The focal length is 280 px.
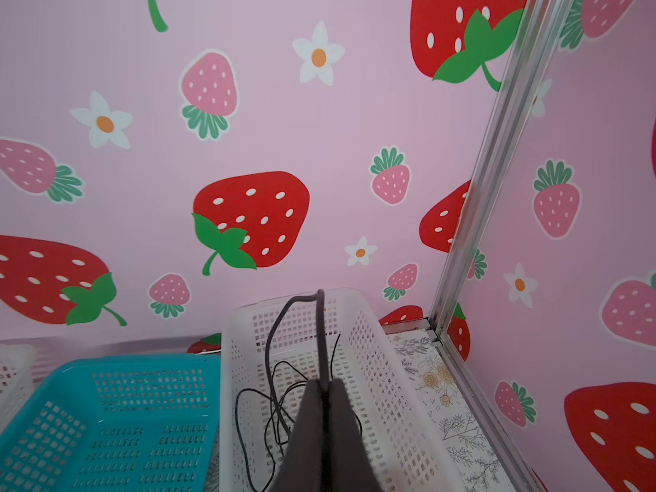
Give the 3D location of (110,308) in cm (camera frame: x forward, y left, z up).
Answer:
(47.7, 37.6, -10.1)

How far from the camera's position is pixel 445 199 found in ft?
1.62

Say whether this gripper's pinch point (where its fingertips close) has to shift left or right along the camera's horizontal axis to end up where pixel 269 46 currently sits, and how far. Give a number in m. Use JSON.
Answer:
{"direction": "left", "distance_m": 0.068}

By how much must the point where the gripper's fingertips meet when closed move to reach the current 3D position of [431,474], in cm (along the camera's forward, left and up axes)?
(25.4, -13.0, -21.8)

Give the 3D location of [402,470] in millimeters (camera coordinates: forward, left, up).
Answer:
(397, -106, -296)

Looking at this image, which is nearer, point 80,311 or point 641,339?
point 641,339

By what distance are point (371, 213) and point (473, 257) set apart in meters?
0.23

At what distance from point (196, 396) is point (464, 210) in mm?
549

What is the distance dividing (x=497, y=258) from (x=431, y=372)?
233 millimetres

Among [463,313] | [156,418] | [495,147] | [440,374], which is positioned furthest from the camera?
[463,313]

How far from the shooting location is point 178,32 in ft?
0.99

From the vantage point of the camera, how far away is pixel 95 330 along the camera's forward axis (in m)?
0.49

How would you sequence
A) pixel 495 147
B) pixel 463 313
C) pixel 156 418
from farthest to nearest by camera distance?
pixel 463 313 > pixel 156 418 > pixel 495 147

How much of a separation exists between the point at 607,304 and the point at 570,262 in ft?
0.19

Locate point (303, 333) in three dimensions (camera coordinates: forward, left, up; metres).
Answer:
(0.554, 0.050, -0.164)

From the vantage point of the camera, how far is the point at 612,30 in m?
0.29

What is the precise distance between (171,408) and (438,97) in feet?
2.02

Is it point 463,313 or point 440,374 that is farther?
point 463,313

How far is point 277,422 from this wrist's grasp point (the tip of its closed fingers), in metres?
0.41

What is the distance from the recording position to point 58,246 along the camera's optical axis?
1.325 ft

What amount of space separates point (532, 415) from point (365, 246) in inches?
14.16

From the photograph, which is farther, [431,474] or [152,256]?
[152,256]

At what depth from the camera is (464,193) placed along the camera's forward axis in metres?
0.49

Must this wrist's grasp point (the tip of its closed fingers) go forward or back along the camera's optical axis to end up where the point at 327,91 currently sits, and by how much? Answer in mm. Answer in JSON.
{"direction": "forward", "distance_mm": 267}

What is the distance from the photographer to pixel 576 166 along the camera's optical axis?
33.6cm

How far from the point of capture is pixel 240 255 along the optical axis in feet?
1.55

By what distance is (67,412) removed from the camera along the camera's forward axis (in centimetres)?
41.1
